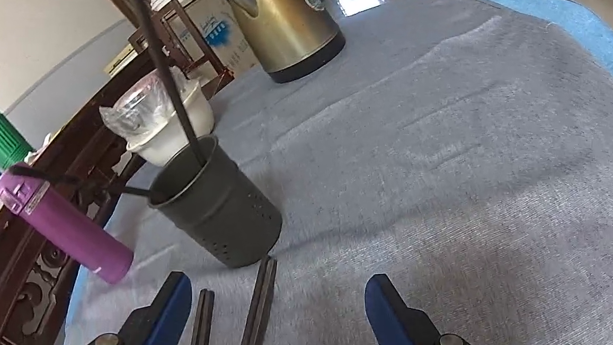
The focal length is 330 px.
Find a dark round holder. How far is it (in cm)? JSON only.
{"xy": [210, 200], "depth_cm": 24.6}
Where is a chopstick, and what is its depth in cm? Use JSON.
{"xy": [263, 293], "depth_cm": 25.2}
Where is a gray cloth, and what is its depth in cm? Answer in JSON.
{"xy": [462, 155], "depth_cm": 22.9}
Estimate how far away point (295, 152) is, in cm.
37.1
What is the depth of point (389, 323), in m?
0.089
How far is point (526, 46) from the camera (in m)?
0.246
